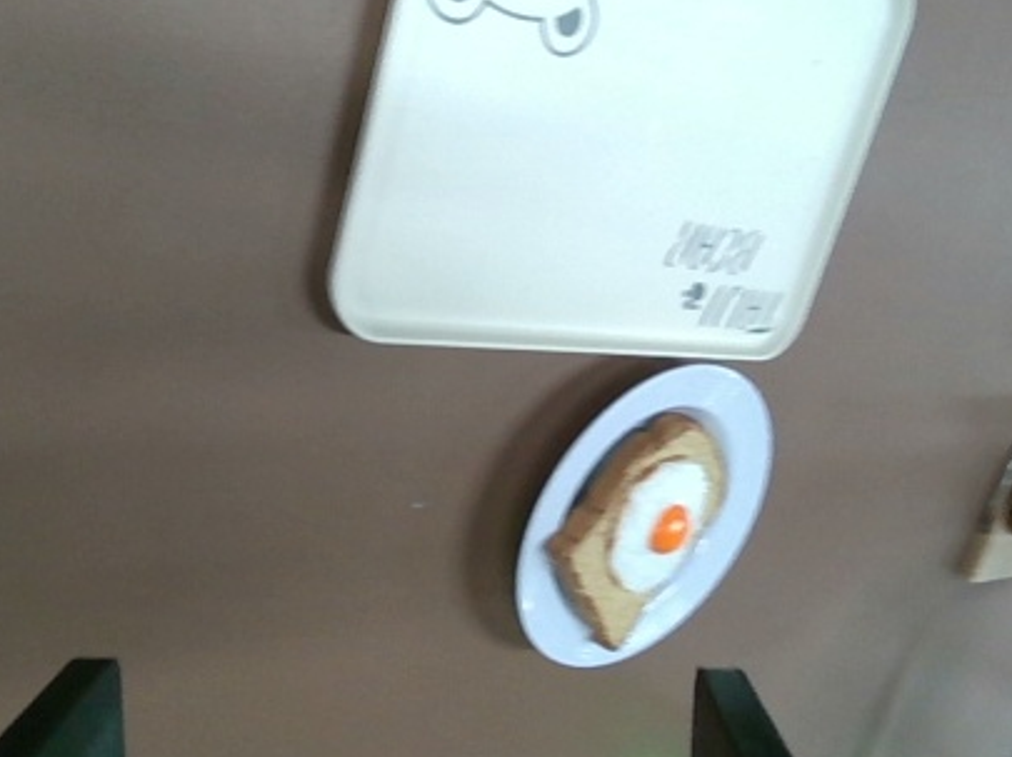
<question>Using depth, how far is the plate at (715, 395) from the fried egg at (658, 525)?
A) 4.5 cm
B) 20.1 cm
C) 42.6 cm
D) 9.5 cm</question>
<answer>D) 9.5 cm</answer>
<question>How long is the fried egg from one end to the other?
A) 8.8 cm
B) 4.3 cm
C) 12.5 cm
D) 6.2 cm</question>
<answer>A) 8.8 cm</answer>
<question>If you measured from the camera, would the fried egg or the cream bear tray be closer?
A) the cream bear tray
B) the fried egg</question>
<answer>A) the cream bear tray</answer>
